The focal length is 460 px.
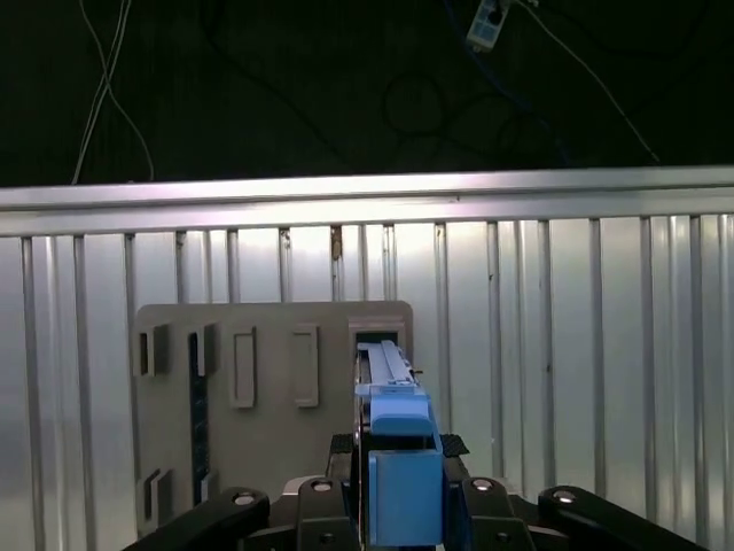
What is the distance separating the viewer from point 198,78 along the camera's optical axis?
46.45 inches

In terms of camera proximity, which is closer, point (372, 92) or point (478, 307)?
point (478, 307)

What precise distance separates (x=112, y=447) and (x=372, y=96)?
1.05 meters

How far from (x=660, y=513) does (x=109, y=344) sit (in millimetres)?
448

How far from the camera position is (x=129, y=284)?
35.1 cm

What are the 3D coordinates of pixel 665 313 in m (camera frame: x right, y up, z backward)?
(0.234, -0.026, -0.350)

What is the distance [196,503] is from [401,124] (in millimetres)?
1052

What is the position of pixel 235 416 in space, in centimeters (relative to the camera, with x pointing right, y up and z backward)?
(-9.7, -10.2, -34.2)

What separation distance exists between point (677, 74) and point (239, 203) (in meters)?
1.32

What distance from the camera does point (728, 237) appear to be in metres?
0.35

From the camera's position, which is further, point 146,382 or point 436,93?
point 436,93

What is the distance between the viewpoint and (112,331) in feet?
1.15

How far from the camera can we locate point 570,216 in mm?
348

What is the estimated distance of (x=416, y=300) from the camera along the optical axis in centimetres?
35.0

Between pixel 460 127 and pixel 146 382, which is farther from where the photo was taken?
pixel 460 127

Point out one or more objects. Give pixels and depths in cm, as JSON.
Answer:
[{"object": "grey fixture", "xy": [270, 346], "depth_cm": 34.1}, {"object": "disk", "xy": [396, 483], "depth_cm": 12.2}]

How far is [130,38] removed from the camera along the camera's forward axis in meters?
1.18

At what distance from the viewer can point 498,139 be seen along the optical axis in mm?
1181
